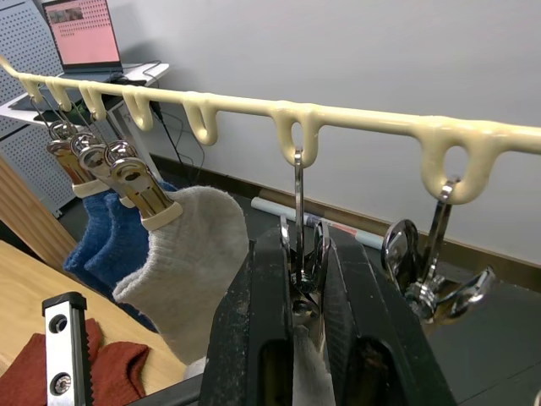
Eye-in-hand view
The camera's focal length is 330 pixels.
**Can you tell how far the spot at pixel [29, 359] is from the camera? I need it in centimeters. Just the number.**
33.0

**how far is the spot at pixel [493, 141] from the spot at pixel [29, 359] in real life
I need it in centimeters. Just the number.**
42.8

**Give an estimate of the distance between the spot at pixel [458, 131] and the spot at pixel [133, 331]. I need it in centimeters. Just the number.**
35.3

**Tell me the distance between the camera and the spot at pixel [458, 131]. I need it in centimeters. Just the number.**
8.1

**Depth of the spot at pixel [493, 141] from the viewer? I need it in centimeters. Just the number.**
7.8

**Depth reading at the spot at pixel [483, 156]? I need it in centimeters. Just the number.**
8.0

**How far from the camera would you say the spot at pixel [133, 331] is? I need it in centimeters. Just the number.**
33.7

